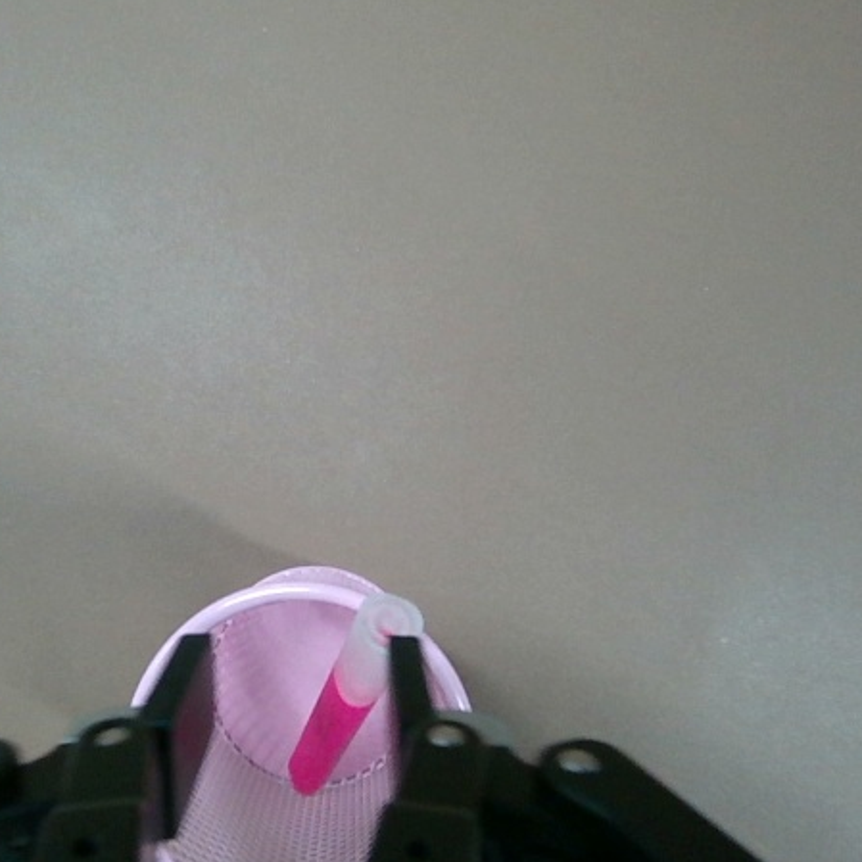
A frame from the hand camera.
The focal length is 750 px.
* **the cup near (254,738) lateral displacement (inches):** 1 to the left
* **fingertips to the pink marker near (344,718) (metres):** 0.03
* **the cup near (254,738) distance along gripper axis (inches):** 4
